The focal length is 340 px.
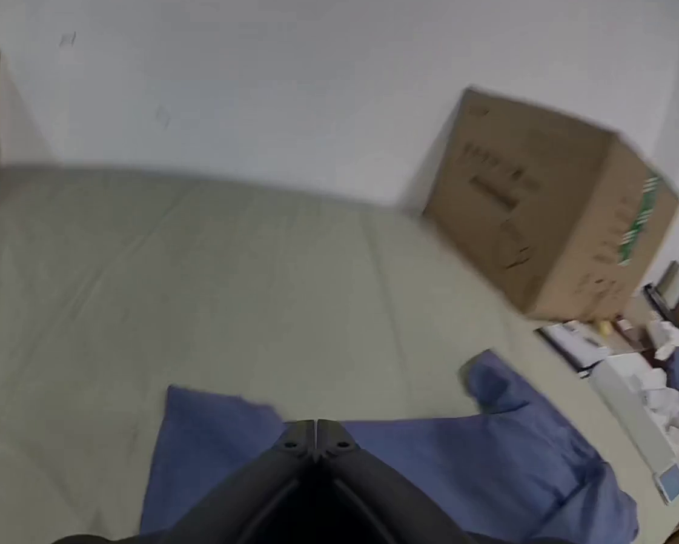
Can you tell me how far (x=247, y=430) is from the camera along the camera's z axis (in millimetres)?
331

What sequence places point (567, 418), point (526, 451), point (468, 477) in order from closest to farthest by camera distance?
point (468, 477) < point (526, 451) < point (567, 418)

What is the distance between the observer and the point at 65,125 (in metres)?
0.75

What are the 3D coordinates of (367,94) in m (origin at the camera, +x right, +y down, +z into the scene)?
(0.093, -0.542, 0.966)

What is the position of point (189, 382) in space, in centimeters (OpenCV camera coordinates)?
(-17.6, 13.1, 36.8)

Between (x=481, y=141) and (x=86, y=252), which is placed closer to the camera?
(x=86, y=252)

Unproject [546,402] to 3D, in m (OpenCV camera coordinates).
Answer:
(0.345, 0.213, 0.478)

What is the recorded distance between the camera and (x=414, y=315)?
2.082ft

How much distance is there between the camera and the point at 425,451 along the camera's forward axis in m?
0.37

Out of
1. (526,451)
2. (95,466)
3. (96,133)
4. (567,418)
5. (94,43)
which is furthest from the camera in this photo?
(96,133)

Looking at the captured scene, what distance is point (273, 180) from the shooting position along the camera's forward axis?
3.425ft

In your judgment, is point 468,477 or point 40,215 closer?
point 468,477

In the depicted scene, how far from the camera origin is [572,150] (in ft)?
2.15

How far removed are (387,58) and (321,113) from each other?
0.27 m

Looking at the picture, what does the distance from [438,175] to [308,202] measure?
0.50m

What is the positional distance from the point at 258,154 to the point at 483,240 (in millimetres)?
714

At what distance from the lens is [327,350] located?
48.8 centimetres

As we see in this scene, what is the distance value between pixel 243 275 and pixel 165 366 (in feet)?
0.80

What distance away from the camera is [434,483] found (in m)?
0.34

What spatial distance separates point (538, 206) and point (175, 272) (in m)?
0.82

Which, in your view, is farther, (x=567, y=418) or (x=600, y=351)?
(x=600, y=351)

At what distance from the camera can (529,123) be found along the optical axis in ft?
2.56

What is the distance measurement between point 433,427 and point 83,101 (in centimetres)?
115.8
